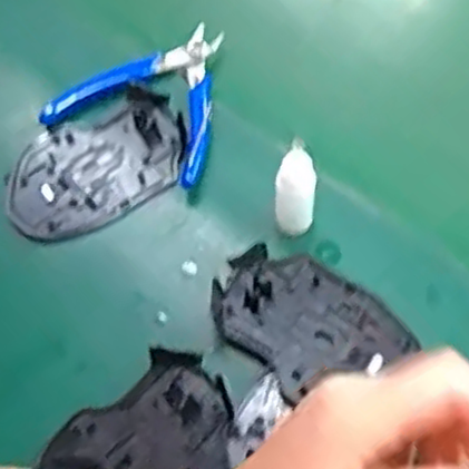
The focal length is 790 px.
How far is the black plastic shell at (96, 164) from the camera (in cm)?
48.7
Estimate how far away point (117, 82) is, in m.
0.501
